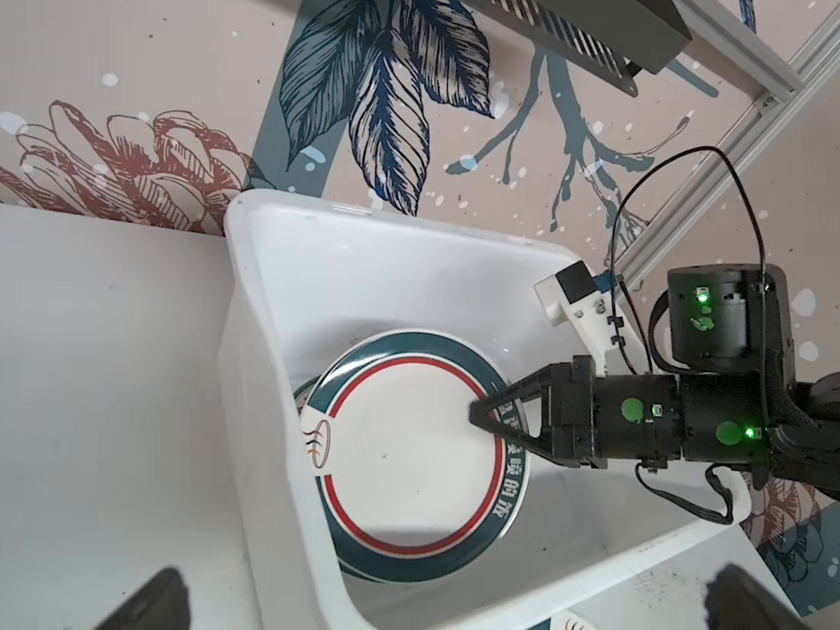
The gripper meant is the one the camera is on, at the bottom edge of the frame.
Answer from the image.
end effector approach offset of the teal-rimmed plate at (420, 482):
0.244m
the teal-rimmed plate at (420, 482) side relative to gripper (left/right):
Left
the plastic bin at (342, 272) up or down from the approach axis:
Down
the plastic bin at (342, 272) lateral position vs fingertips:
0.087m to the left
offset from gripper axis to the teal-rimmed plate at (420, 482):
0.016m to the left, then 0.222m down
